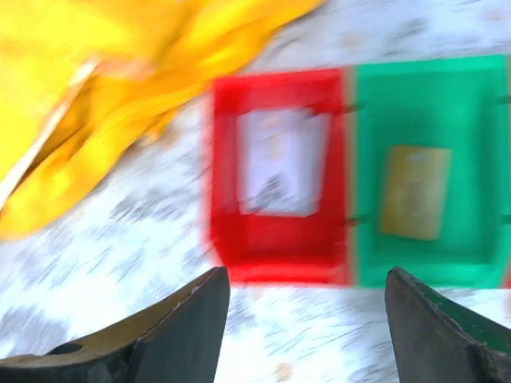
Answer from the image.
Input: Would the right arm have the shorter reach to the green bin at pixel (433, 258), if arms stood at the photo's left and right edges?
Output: yes
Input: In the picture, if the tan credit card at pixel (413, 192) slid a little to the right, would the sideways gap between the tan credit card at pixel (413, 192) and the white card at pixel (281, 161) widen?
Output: yes
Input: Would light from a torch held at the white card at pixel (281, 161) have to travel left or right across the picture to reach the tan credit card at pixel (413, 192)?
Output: right
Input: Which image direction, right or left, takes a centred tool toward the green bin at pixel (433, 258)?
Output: right
